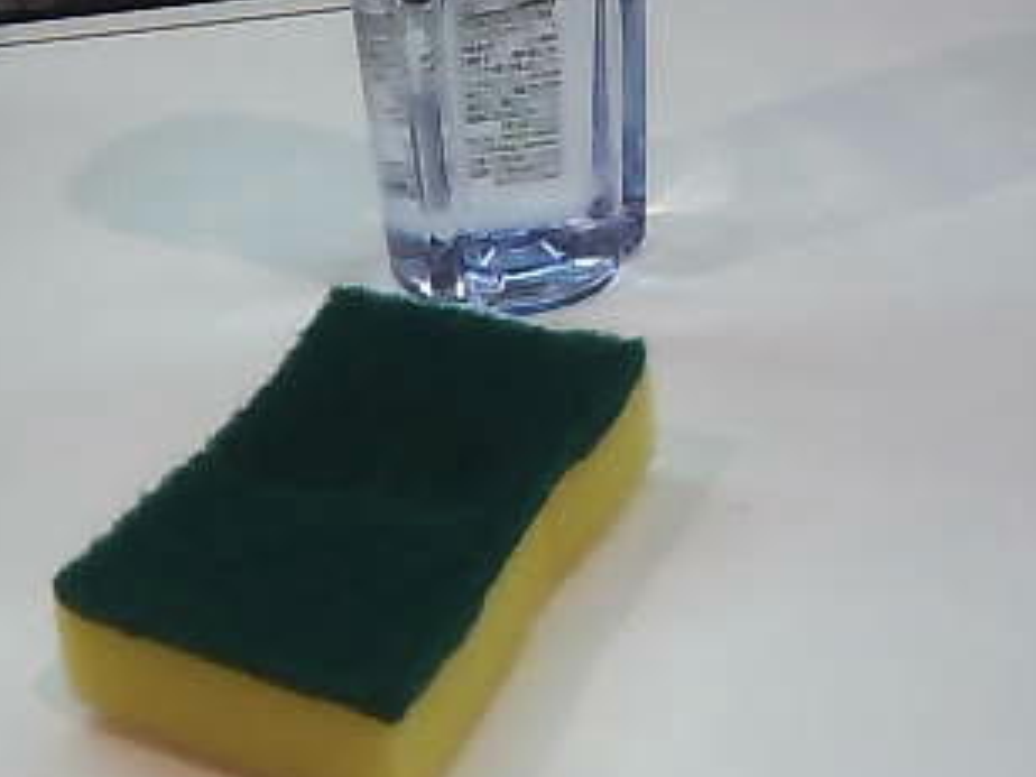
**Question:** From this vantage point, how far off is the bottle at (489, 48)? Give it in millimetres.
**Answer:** Looks like 311 millimetres.

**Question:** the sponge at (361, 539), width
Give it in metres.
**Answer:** Close to 0.070 metres.

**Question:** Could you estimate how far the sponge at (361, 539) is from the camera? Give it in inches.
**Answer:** 10.2 inches from the camera.

